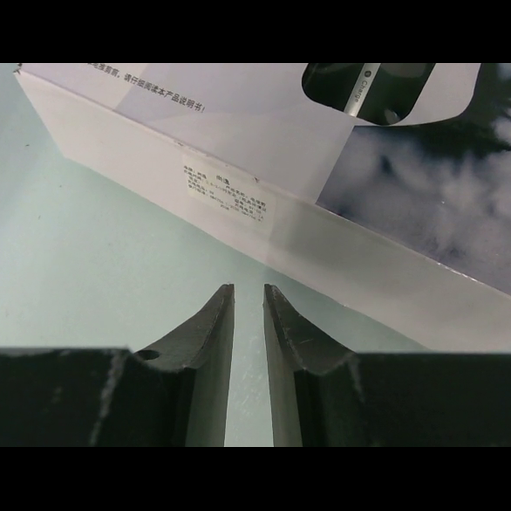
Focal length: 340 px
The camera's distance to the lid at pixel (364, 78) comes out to 10.5 centimetres.
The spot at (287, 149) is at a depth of 10.2 centimetres.
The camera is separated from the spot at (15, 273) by 23.8 centimetres.
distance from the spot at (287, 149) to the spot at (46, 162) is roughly 21.3 centimetres
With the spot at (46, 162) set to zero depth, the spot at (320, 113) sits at -13.6 centimetres.
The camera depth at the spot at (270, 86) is 10.8 centimetres.
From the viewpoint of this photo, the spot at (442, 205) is 9.1 centimetres away.
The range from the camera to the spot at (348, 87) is 10.5 centimetres.
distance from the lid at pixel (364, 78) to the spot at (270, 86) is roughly 2.9 centimetres
